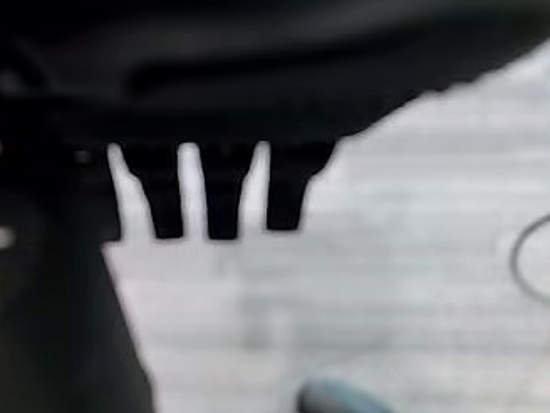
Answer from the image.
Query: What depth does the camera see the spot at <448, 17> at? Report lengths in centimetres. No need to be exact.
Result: 5 centimetres
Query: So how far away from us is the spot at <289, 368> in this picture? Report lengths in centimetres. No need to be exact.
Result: 63 centimetres
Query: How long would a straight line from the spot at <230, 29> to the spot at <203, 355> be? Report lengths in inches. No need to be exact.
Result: 25 inches
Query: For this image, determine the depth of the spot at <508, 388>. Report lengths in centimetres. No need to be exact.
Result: 62 centimetres
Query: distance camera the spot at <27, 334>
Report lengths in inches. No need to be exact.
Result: 2 inches
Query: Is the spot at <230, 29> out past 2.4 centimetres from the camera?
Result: Yes
